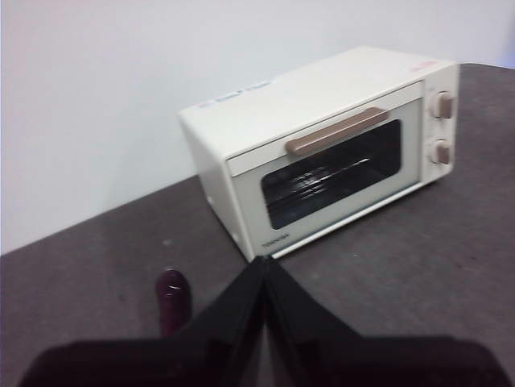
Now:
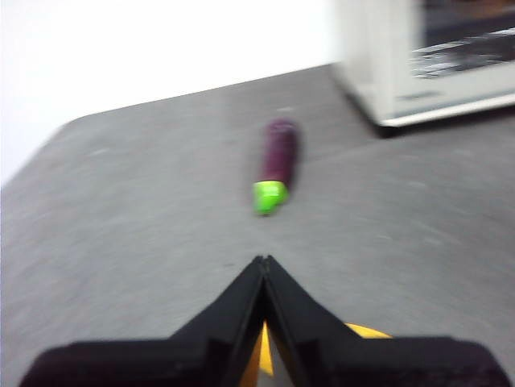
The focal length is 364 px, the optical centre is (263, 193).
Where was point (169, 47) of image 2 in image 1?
[35, 194]
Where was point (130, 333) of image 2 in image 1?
out of view
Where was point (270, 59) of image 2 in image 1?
[142, 182]
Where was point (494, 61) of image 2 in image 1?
[317, 207]
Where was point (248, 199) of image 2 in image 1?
hidden
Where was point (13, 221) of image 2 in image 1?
out of view
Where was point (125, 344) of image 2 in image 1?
on the gripper
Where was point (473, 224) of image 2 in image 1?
hidden
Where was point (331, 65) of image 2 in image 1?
[198, 178]
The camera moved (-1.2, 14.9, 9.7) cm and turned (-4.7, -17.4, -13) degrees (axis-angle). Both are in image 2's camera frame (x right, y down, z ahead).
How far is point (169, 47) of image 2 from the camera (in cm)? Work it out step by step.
Match in image 1: (35, 194)
Lens distortion: small
Corrected for the turn = (35, 194) rotated by (4.7, 17.4, 13) degrees = (174, 132)
Parallax in y = 132 - 47 = 85 px
Pixels from centre = 132 - 193 = -61 px
Depth = (focal length * move down - pixels from centre * move ahead) / parallax = (364 * 14.9 - (-61) * 9.7) / 85 = (5423.6 - (-591.7)) / 85 = 6015.3 / 85 = 70.8 cm
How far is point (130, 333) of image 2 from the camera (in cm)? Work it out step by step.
Match in image 1: out of view, so can't triangulate
Depth by eye ≈ 27.6 cm
